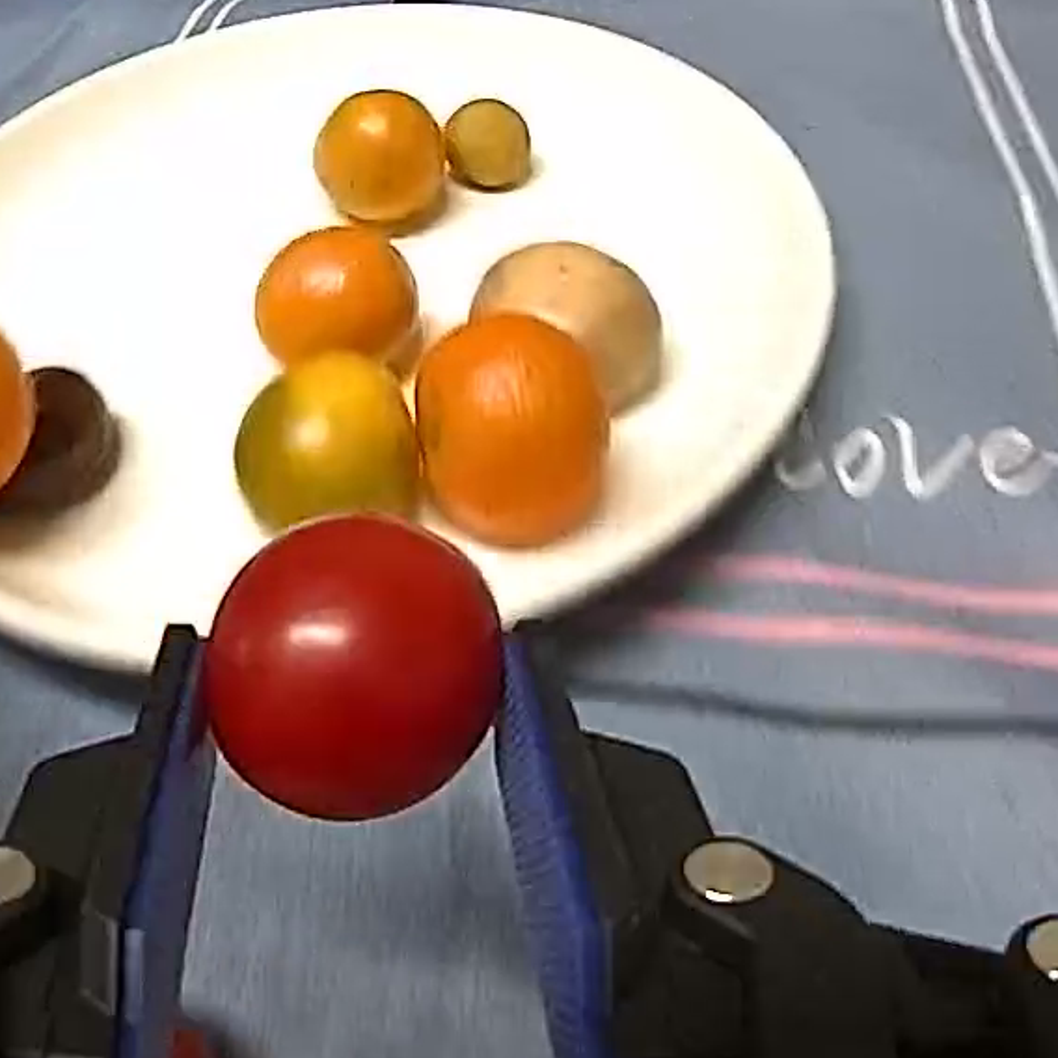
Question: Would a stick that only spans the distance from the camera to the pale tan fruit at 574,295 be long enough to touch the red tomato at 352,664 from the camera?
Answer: Yes

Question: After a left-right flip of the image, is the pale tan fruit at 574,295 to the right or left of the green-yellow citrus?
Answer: Left

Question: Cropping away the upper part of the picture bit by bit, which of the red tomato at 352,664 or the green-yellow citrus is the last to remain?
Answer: The red tomato

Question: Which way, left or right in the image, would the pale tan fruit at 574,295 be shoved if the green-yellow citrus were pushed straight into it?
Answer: Right

